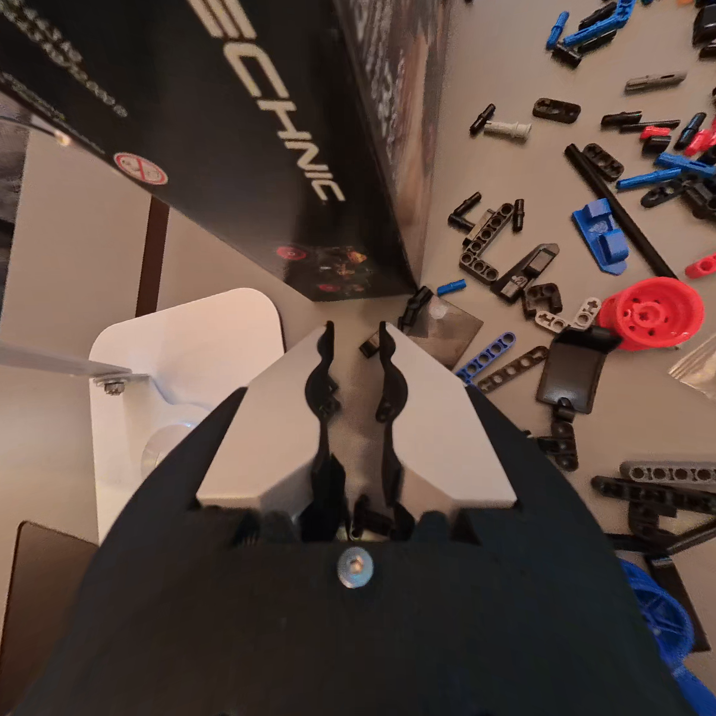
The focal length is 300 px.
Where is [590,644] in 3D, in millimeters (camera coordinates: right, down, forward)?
(32, 39, 41)

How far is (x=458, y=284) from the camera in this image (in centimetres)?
16.6

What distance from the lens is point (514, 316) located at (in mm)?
163

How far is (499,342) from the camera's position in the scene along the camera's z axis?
0.160m

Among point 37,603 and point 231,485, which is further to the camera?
point 37,603

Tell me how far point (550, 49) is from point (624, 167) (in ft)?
0.263

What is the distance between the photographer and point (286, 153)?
0.222 ft

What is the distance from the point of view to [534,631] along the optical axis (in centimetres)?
4.3

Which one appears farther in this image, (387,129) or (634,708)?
(387,129)

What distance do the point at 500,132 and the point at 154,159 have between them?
0.588 ft

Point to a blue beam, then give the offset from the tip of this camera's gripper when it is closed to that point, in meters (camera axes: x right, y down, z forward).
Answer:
(486, 358), offset (0.069, 0.016, 0.011)

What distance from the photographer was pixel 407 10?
0.245 ft

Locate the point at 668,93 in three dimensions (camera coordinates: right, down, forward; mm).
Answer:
(156, -133, 151)

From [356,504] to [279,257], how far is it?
136 mm

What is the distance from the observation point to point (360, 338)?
0.608ft

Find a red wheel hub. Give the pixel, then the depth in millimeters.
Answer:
[650,317], 138 millimeters

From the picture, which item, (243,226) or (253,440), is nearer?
(253,440)

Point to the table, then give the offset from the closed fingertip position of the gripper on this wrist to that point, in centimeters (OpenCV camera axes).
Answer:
(484, 97), offset (7.4, -13.7, 2.3)

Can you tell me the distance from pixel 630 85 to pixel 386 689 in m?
0.251

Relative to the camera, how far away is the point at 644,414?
5.70 inches
